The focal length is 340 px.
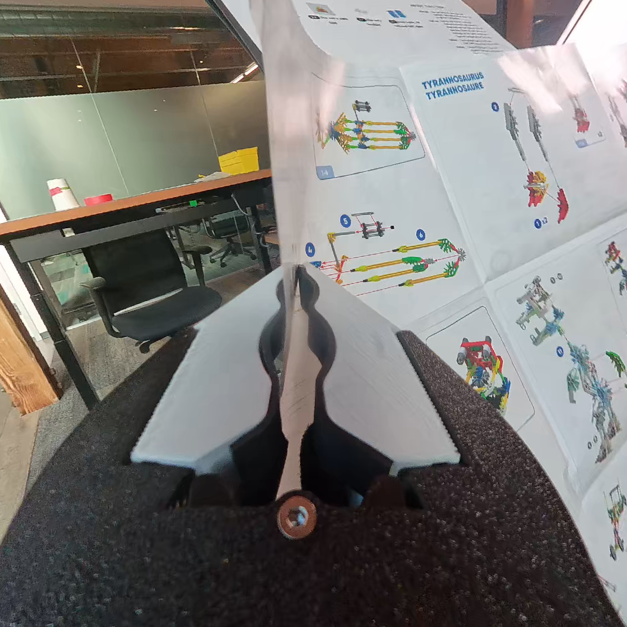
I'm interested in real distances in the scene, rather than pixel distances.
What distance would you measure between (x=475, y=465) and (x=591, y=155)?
309 mm

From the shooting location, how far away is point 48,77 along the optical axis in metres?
2.537

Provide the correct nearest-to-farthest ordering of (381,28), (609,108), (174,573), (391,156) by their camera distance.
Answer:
1. (174,573)
2. (391,156)
3. (381,28)
4. (609,108)

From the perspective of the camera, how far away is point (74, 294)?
373.4 cm

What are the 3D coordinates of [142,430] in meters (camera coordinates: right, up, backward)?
(-0.035, -0.024, -0.069)

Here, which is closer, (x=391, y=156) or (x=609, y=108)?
(x=391, y=156)

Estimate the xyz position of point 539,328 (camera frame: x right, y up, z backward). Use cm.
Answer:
(14.1, -0.9, -21.9)

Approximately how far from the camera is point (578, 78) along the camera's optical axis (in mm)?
270

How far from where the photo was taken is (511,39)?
131.32 inches

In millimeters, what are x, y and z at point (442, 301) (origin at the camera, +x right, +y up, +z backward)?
(72, 8, -193)

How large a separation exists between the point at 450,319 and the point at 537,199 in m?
0.120

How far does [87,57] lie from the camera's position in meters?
2.624

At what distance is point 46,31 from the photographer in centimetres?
244.6

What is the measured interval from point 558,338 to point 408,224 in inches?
5.01

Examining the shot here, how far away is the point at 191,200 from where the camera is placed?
4.714 ft

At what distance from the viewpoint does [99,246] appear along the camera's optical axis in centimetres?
175.8

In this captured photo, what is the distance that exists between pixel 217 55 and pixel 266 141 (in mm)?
859

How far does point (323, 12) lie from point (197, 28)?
12.391 ft

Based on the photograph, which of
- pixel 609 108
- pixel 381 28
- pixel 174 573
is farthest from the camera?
pixel 609 108

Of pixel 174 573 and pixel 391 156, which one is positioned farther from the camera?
pixel 391 156

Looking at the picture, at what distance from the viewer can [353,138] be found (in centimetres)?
18.4

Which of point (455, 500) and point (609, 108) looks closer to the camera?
point (455, 500)

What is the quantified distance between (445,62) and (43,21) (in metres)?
3.666
